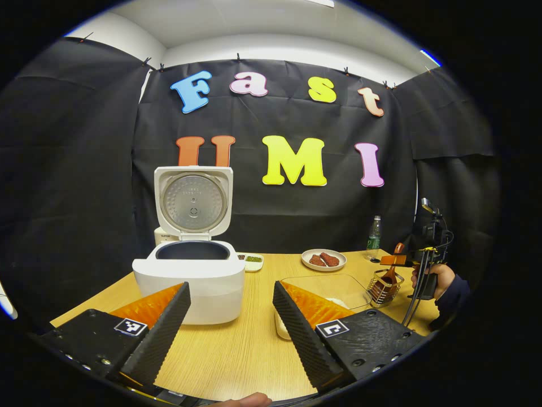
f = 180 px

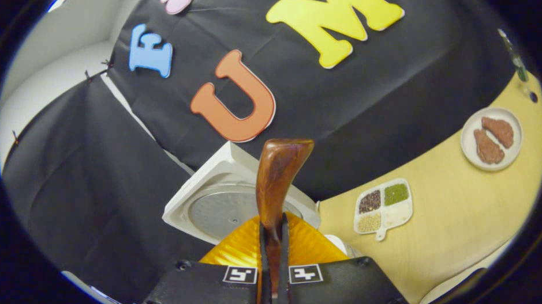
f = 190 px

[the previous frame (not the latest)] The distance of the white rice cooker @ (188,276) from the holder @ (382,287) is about 507 millimeters.
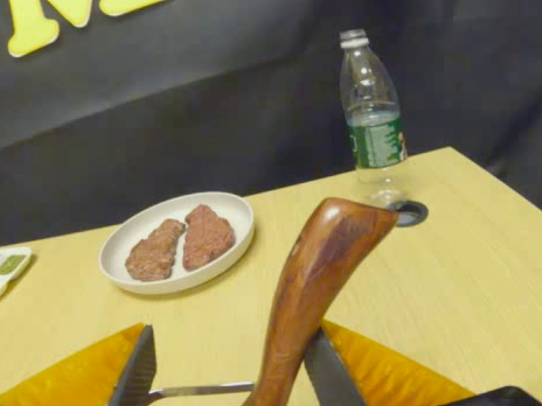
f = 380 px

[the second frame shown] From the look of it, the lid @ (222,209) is 227 millimeters from the camera.
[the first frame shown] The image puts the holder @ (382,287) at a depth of 393 millimeters.
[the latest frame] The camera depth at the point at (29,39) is 530 millimeters.
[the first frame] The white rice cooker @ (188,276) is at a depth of 252 millimeters.
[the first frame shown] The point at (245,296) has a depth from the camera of 455 millimeters.
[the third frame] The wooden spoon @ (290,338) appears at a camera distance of 125 millimeters.
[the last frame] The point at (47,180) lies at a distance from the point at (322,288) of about 689 millimeters.
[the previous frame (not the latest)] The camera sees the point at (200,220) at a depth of 242 millimeters.
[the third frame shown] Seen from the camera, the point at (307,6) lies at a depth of 546 millimeters.
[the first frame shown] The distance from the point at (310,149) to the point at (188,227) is 787 millimeters.
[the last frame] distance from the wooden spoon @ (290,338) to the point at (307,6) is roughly 596 millimeters
